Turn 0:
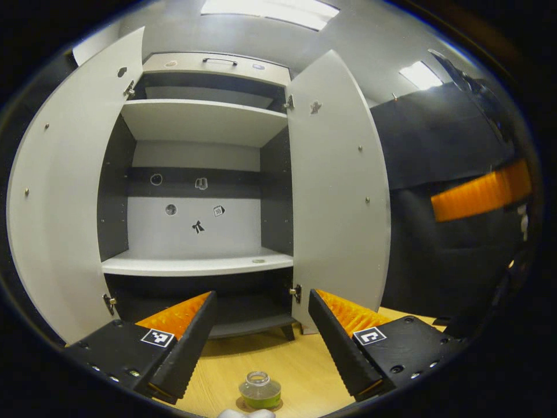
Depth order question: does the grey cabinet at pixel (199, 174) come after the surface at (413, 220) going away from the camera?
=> No.
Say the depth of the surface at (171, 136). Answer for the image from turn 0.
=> About 50.3cm.
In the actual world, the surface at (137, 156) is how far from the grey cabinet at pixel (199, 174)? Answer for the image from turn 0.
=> About 24.4cm.
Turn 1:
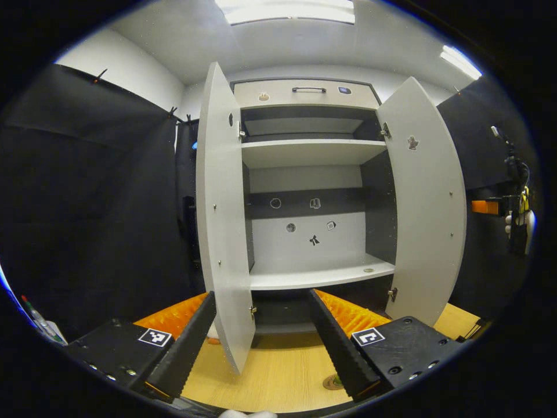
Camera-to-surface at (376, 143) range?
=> About 49.1cm.
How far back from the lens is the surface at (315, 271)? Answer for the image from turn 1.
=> About 58.3cm.
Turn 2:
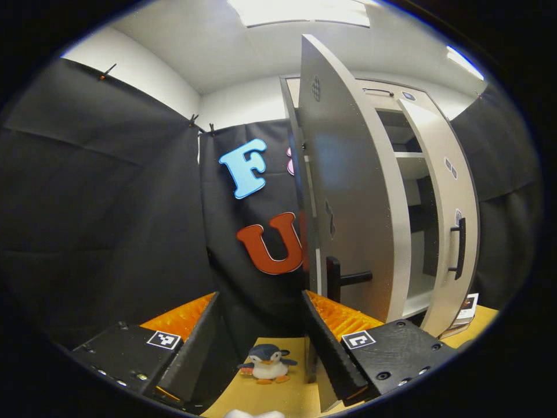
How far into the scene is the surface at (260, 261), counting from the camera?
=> About 91.3cm.
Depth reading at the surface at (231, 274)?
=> About 90.4cm.
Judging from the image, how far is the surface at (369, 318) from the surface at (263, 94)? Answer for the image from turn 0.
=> About 69.1cm.
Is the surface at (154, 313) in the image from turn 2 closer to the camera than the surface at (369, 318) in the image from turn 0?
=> No.
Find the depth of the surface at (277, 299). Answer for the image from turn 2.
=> About 89.2cm.
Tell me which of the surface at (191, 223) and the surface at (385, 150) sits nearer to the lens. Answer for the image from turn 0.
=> The surface at (191, 223).
